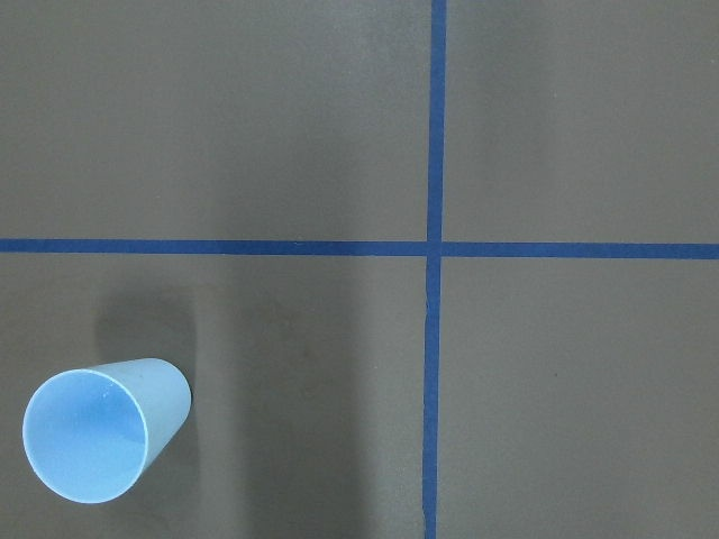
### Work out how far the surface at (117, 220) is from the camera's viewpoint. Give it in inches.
14.7 in.

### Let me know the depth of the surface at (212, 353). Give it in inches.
14.6 in.

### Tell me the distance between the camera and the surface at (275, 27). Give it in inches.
14.1 in.

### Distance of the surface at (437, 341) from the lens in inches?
14.0 in.

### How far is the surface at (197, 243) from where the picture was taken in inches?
14.5 in.

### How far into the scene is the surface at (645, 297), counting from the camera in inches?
13.4 in.

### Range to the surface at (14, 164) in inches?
15.0 in.

